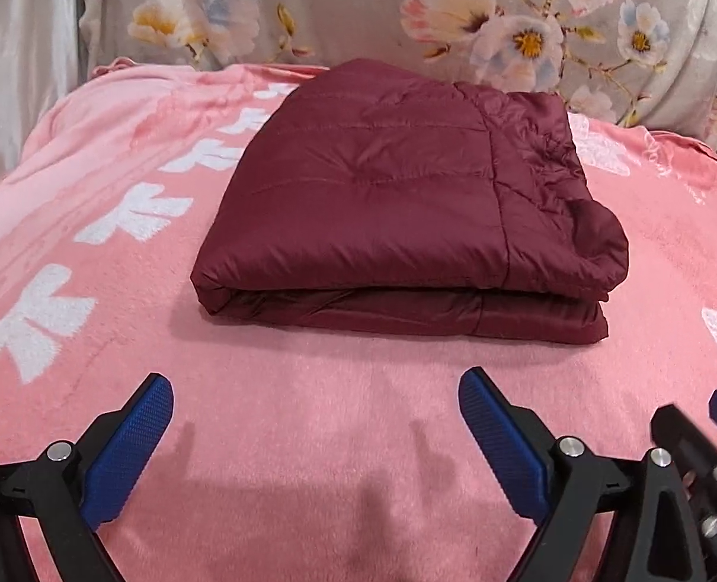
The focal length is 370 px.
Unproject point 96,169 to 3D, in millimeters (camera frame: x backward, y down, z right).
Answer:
(-368, -158, -341)

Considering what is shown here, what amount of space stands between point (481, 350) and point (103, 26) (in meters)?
0.831

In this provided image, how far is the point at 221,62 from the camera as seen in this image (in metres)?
0.592

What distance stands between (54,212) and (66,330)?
20.3 centimetres

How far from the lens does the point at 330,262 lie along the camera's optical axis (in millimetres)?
166

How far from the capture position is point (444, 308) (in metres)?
0.188

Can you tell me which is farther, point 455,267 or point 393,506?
point 455,267

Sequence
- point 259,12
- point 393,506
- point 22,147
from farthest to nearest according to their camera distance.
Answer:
point 259,12
point 22,147
point 393,506

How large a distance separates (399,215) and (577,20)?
717 mm

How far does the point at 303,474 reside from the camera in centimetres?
14.0

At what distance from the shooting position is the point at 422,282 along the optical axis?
17.4 centimetres

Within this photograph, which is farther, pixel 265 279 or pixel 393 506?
pixel 265 279

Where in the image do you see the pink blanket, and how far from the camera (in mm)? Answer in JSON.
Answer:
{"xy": [314, 475], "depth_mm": 140}

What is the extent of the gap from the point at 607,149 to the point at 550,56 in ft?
0.722

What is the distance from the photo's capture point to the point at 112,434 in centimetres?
6.8

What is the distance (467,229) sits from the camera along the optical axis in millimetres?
170

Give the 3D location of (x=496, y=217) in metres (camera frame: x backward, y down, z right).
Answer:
(-0.178, -0.037, 0.073)

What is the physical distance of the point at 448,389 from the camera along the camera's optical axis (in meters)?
0.178
